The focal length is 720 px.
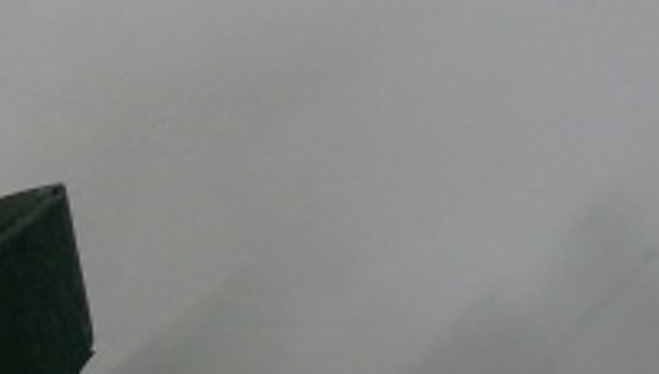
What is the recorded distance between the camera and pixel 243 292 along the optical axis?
124mm

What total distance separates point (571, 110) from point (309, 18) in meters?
0.058

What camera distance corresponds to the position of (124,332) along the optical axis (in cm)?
12.0

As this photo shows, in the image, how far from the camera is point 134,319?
12.1cm

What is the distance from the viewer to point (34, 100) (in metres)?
0.143

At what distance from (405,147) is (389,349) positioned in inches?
1.61

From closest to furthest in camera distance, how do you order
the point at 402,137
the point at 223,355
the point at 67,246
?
the point at 67,246, the point at 223,355, the point at 402,137

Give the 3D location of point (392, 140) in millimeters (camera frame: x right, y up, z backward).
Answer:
(12, 9, -140)

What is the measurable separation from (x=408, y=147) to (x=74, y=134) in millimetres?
64

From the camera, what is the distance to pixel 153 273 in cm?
12.5

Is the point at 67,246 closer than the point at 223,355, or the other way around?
the point at 67,246

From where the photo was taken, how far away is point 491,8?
0.159 meters

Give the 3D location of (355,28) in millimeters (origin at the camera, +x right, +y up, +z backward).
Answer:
(6, 33, -155)

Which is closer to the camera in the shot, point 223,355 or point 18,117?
point 223,355

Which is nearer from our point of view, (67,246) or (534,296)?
(67,246)

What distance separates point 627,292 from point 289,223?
6.2 centimetres

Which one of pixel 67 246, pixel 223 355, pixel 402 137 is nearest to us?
pixel 67 246

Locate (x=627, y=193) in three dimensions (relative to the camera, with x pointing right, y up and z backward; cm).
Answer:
(5.8, -0.1, -13.6)

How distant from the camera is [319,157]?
0.454ft

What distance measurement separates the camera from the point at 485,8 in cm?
15.9

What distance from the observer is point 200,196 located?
0.437 feet

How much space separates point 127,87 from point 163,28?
1.6 cm

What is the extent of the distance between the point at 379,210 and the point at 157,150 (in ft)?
0.142
